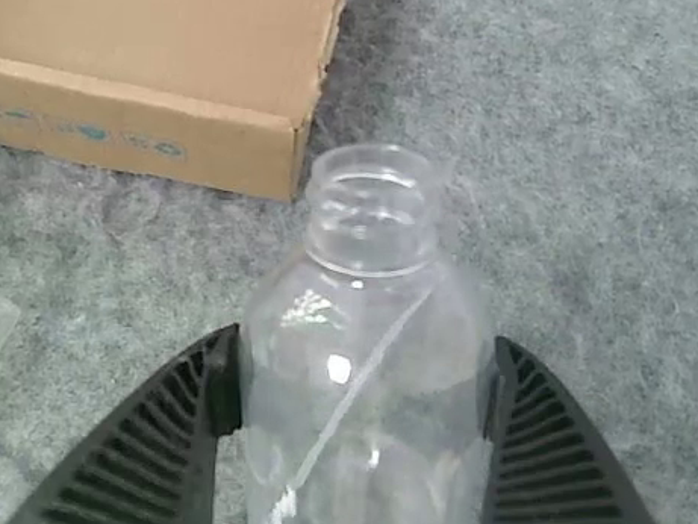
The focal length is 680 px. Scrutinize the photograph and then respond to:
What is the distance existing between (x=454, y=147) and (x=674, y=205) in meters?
0.082

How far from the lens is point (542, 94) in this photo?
0.260m

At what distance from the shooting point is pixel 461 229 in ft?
0.788

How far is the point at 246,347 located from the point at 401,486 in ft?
0.124

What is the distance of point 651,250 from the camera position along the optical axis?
0.243 m

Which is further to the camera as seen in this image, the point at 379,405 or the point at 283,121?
the point at 283,121

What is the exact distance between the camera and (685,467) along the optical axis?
0.720 ft

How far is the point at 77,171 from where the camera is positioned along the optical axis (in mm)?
238

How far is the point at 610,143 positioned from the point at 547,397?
0.556 ft

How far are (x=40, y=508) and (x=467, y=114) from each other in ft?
0.680

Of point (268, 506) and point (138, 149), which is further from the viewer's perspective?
point (138, 149)

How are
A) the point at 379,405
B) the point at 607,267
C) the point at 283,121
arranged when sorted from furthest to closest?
the point at 607,267 → the point at 283,121 → the point at 379,405

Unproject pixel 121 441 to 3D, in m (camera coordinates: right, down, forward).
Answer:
(-0.033, 0.026, 0.100)

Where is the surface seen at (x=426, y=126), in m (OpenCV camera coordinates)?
(0.029, -0.050, 0.252)

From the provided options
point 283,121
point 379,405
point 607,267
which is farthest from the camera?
point 607,267

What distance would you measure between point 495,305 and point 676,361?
0.062 metres

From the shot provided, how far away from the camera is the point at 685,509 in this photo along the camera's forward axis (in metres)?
0.215

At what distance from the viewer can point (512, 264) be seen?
237mm

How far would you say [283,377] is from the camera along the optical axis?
0.398ft

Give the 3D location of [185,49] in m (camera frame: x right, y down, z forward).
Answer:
(-0.061, -0.080, 0.253)

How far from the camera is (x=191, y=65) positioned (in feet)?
0.825

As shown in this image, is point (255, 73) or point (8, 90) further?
point (255, 73)
